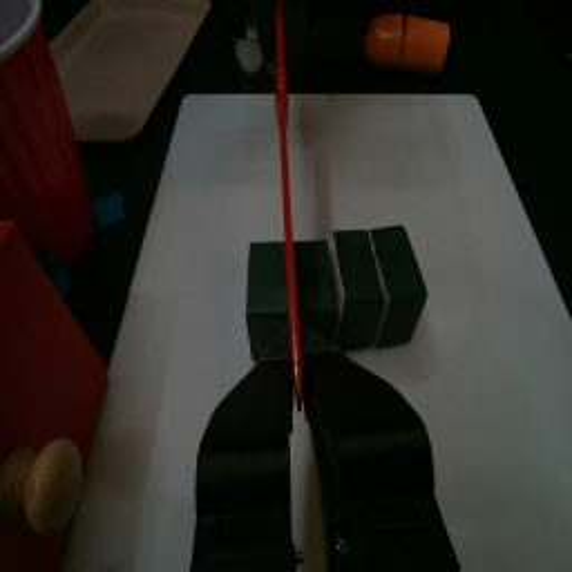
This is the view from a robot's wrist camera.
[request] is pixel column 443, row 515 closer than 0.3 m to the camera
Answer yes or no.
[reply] yes
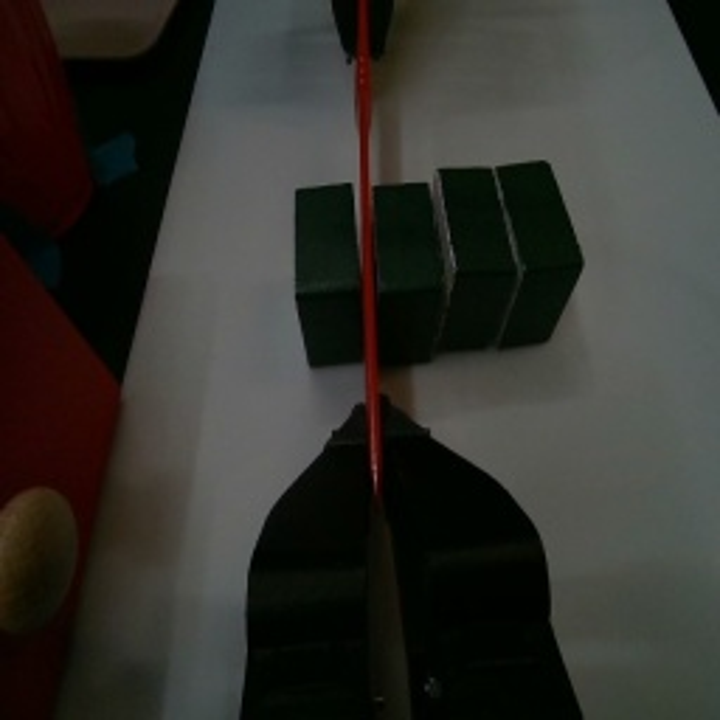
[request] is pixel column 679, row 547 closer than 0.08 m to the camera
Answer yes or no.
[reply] no
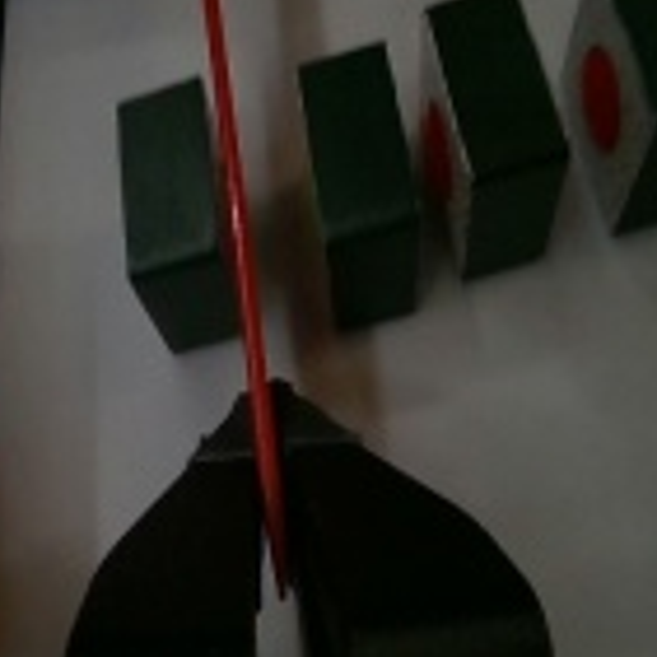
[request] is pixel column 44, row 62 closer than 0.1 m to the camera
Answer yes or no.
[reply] no
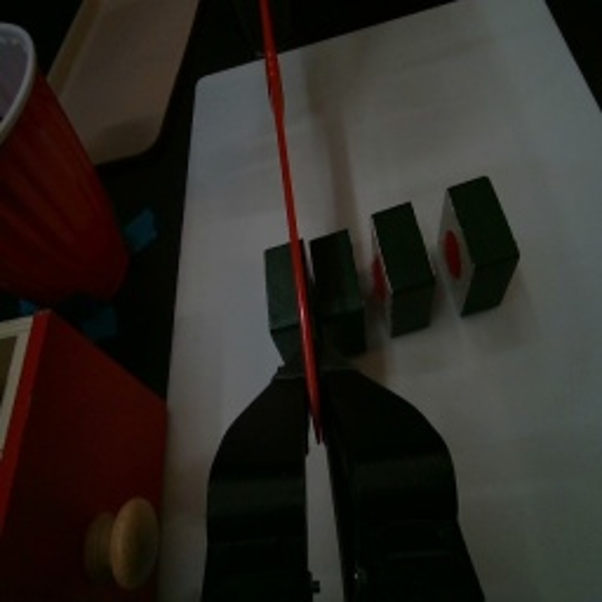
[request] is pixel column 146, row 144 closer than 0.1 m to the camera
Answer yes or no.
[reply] no
